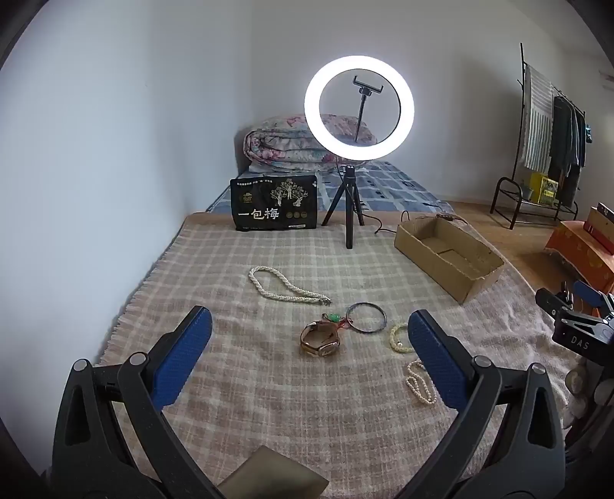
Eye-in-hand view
Which is closer to the camera if you compare the checked blanket located at (269, 402) and the brown watch located at (320, 339)?
A. the brown watch B. the checked blanket
Answer: B
From where this photo was taken, how far away is the black printed bag located at (274, 203)?
A. 0.627 m B. 1.363 m
Answer: A
delta depth the spot at (186, 90) vs the spot at (275, 432)?
A. 0.347 m B. 0.122 m C. 0.206 m D. 0.585 m
Answer: A
Estimate depth: the spot at (220, 309).
A. 0.903 m B. 0.255 m C. 0.593 m D. 0.389 m
Answer: D
Between the spot at (306, 339) and the spot at (367, 167), what's closest to the camera?
A. the spot at (367, 167) B. the spot at (306, 339)
Answer: B
Which would the camera see as farther away: the spot at (450, 288) or the spot at (511, 228)?
A. the spot at (450, 288) B. the spot at (511, 228)
Answer: B
Tell me the distance between the black printed bag located at (274, 203) and the brown watch located at (320, 339).
A. 0.243 m B. 0.395 m C. 0.642 m
Answer: B
